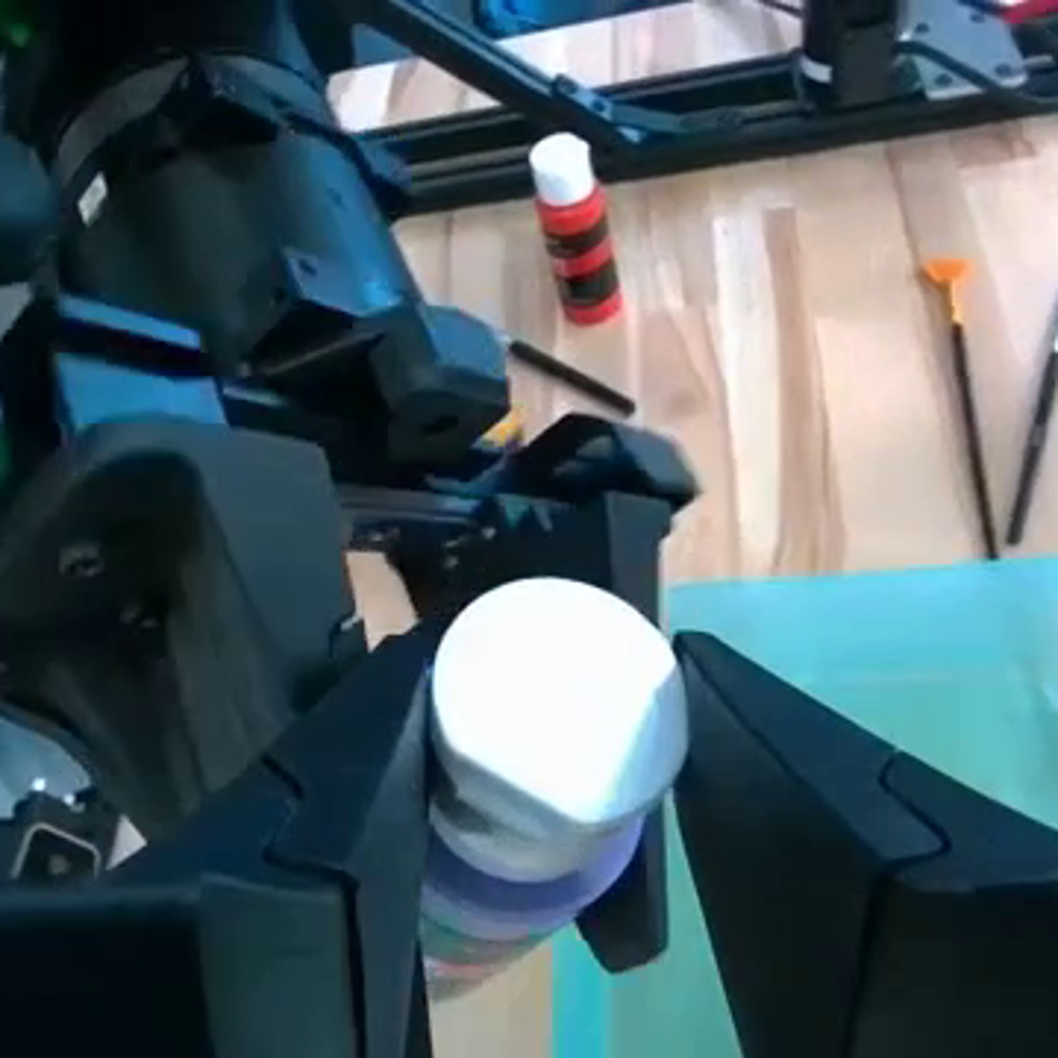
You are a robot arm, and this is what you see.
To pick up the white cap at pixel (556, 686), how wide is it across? My estimate is 2.7 centimetres.
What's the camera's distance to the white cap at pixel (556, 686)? About 9.7 centimetres from the camera.
